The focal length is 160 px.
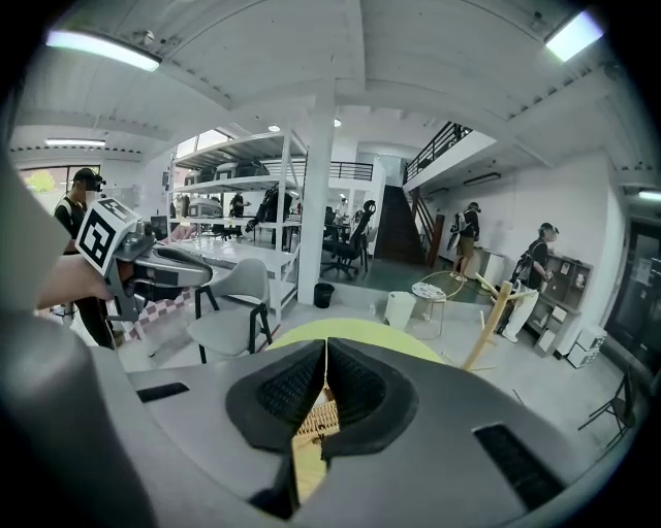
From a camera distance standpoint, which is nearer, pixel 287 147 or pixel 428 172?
pixel 287 147

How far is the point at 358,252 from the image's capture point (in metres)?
2.158

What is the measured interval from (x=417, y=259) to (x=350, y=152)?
584.8 centimetres

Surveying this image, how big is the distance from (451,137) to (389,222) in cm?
292.7

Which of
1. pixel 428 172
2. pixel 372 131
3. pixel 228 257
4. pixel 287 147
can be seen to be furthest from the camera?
pixel 372 131

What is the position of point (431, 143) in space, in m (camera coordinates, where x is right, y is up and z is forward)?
(3.102, 3.526, 3.495)

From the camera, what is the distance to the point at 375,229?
2582 mm

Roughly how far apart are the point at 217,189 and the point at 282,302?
1720 millimetres

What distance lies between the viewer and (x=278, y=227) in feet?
4.430

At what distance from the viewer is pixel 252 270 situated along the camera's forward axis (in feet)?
3.361

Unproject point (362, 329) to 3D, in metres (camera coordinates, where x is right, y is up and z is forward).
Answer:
(0.139, -0.272, 0.588)

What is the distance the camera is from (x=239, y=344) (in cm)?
71.9

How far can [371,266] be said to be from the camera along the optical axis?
2922 millimetres

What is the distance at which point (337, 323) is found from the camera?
61.6 centimetres

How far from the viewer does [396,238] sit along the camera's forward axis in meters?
4.102

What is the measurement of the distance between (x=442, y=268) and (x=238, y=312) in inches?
162.10

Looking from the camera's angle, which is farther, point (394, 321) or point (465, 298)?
point (465, 298)

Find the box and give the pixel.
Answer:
[321,419]
